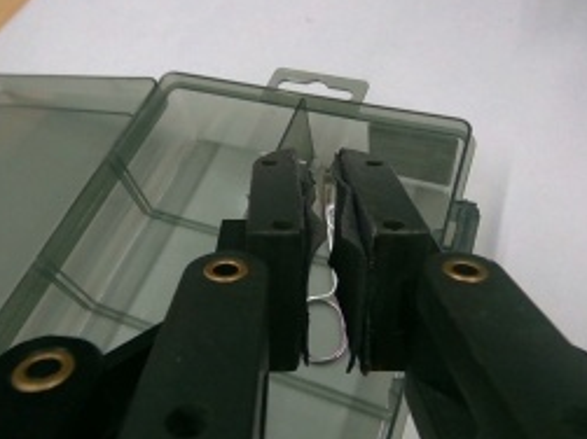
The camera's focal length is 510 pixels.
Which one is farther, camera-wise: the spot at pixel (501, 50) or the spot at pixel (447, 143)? the spot at pixel (501, 50)
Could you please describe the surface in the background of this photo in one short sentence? It is a plain, whitish surface.
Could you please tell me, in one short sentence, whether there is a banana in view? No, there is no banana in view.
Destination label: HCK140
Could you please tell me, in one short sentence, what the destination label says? The destination label says HCK140.
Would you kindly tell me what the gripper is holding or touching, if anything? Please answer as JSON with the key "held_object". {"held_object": "a shiny silver metal item with loops at its lower end, resembling small scissors"}
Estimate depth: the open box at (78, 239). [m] about 0.197 m
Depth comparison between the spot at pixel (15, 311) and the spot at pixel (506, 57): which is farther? the spot at pixel (506, 57)
